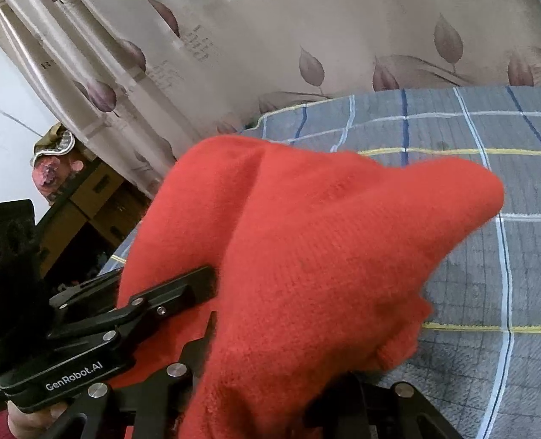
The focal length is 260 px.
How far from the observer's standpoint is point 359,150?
0.344 meters

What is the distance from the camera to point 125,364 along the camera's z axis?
0.296 ft

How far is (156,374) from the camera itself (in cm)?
6.7

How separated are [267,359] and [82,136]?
1.205 m

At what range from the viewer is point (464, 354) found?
115mm

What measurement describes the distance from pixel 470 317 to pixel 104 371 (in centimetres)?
21.4

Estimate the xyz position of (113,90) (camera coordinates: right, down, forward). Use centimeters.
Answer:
(-49.6, -44.7, 67.6)

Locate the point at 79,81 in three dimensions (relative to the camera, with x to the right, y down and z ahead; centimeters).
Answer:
(-64.9, -51.9, 64.7)

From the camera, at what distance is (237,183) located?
0.143m

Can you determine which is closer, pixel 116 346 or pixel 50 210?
pixel 116 346

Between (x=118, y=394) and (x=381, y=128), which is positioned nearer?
(x=118, y=394)

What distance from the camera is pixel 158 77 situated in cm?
59.6

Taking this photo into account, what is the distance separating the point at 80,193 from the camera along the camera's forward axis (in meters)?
0.912

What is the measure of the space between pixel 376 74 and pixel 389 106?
8.4cm

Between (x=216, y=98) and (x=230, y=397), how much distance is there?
68.7 cm

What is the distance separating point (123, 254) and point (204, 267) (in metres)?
0.472

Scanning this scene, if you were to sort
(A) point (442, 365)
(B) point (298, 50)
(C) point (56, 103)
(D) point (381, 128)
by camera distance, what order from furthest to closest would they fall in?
(C) point (56, 103) > (B) point (298, 50) > (D) point (381, 128) > (A) point (442, 365)

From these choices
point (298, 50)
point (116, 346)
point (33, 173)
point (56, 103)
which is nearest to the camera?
point (116, 346)

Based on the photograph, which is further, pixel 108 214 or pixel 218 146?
pixel 108 214

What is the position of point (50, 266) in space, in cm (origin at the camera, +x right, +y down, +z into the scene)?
(-93.1, 16.8, 80.9)

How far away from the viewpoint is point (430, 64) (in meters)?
0.338

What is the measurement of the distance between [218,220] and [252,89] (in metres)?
0.536

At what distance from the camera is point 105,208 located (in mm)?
1011
